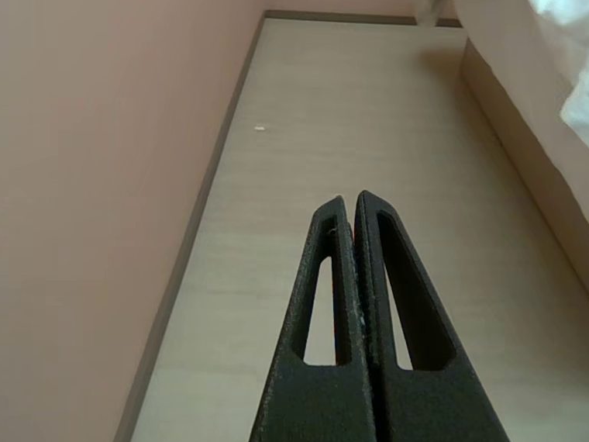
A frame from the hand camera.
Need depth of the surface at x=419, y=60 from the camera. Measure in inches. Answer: 86.7 in
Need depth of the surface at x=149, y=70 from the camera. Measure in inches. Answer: 33.2 in
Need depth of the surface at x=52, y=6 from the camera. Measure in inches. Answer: 20.7 in
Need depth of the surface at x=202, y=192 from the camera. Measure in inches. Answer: 50.3 in
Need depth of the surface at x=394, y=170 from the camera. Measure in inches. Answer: 57.7 in
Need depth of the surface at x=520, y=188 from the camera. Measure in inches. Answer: 54.7 in
